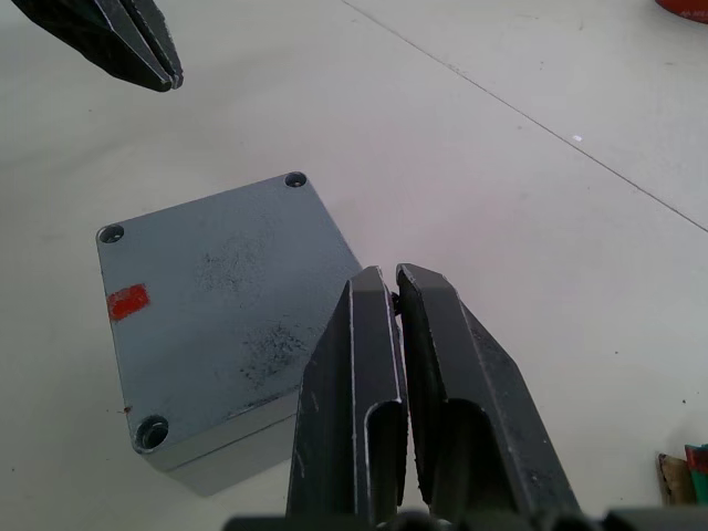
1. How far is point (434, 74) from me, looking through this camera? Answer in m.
The distance between the camera and point (434, 74) comes out to 0.312 meters.
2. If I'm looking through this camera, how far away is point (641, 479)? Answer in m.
The range from the camera to point (641, 479) is 0.145 meters.
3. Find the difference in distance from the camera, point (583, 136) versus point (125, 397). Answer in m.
How much farther point (583, 136) is than point (125, 397) from the camera: 0.165 meters.
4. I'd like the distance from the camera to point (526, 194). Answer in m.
Point (526, 194) sits 0.234 meters from the camera.
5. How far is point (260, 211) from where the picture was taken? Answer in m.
The distance between the lens and point (260, 211) is 0.142 meters.
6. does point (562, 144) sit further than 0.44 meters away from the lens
No.
